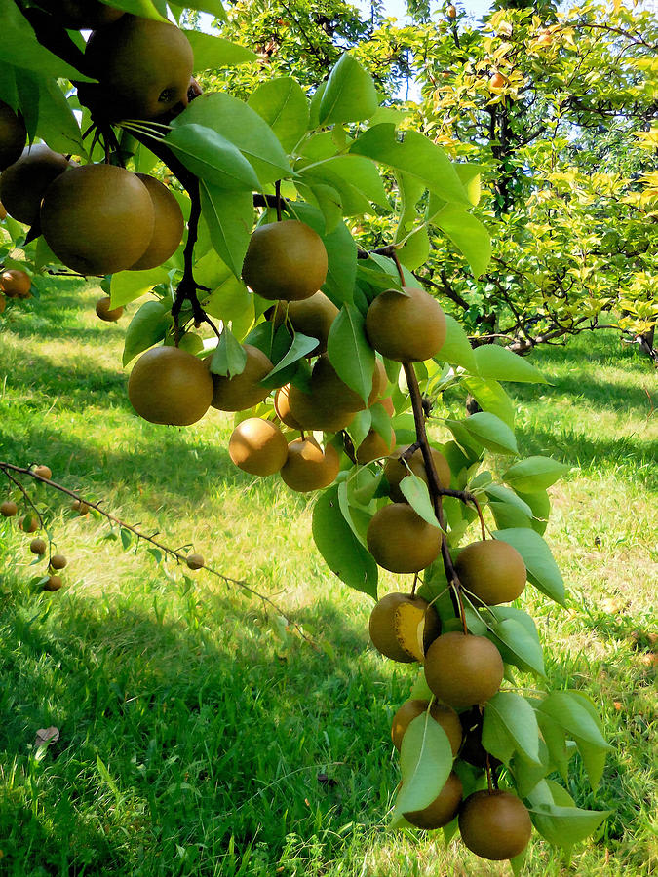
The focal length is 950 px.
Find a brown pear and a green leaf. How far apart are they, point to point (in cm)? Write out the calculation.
Brown pear: at (97, 218), depth: about 62.3 cm
Green leaf: at (412, 159), depth: about 75.0 cm
Gap in the image plane: about 23.0 cm
Depth gap = 75.0 - 62.3 = 12.7 cm
Distance = sqrt(gap in the image plane^2 + depth gap^2) = sqrt(23.0^2 + 12.7^2) = 26.3 cm
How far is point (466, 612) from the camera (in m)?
0.822
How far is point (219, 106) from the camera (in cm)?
67.0
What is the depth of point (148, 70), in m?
0.620
